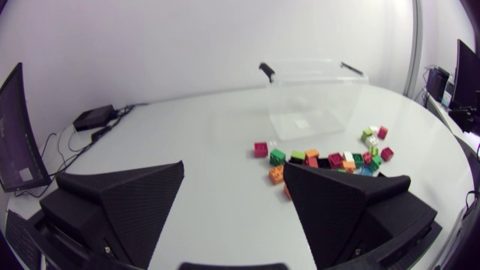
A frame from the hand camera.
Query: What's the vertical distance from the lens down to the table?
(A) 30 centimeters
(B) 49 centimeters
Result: (A) 30 centimeters
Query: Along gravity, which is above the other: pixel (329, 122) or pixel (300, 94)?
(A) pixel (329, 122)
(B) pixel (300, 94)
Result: (B) pixel (300, 94)
